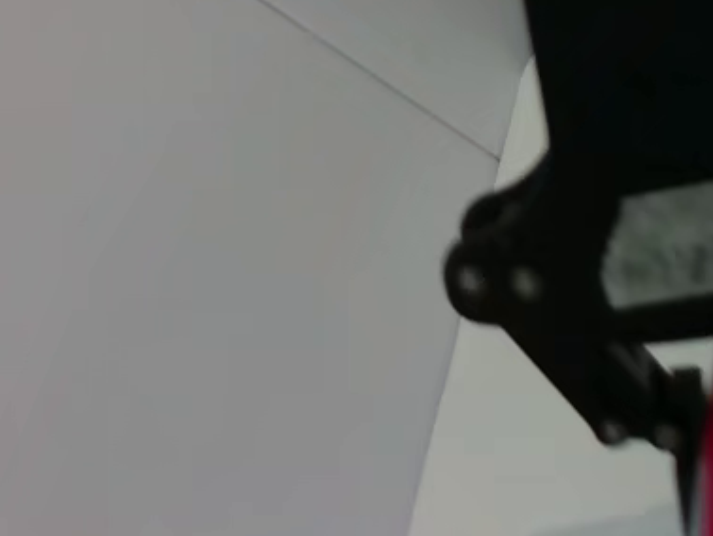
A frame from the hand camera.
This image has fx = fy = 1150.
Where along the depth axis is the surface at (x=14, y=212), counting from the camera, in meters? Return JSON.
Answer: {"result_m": 0.470}
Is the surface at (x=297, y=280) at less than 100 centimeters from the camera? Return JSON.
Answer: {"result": true}
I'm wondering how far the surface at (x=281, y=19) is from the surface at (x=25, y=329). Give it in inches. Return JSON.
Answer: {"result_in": 10.4}
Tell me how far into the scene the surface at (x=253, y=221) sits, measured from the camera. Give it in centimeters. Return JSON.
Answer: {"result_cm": 54.1}
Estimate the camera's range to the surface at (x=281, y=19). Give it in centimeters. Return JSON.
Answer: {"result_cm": 63.7}
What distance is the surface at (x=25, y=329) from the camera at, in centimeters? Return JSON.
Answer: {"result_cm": 44.6}
